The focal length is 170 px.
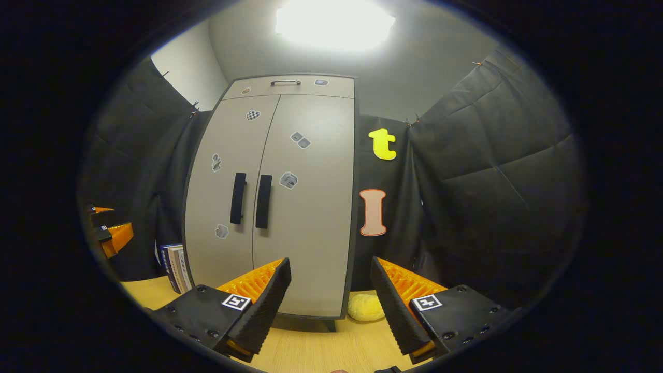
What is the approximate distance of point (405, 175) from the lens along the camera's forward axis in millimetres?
1083

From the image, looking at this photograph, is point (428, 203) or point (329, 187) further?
point (428, 203)

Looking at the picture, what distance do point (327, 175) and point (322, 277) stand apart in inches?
12.51

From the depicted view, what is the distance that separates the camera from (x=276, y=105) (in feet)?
1.52

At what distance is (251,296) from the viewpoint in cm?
7.2

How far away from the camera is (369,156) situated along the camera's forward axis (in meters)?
1.19

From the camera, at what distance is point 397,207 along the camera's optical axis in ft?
3.49

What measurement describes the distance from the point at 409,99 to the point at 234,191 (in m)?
1.61

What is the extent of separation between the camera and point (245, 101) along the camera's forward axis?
453mm

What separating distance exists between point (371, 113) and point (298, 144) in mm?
1118

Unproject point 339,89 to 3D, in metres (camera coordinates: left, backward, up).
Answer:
(-0.024, -0.498, 0.415)

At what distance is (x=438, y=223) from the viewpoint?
808mm

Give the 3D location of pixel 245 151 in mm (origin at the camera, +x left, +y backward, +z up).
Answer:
(255, -426, 131)

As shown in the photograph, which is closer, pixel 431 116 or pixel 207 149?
pixel 207 149

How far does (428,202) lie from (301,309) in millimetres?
941

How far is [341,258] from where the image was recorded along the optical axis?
40.5 cm

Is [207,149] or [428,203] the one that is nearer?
[207,149]

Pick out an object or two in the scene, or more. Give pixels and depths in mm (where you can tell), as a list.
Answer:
- wooden table [311,352]
- shoe cabinet [305,249]: 401 mm
